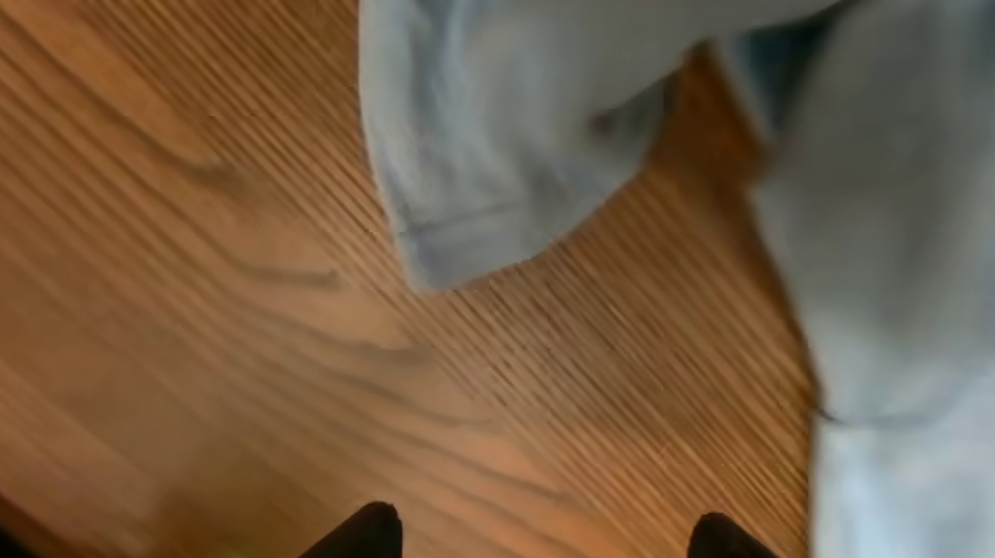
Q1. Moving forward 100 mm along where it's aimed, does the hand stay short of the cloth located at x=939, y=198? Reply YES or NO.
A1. NO

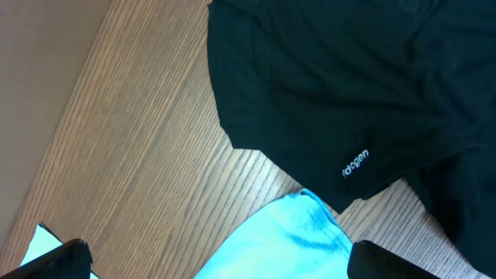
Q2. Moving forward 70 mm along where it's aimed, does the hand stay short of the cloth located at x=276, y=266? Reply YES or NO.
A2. YES

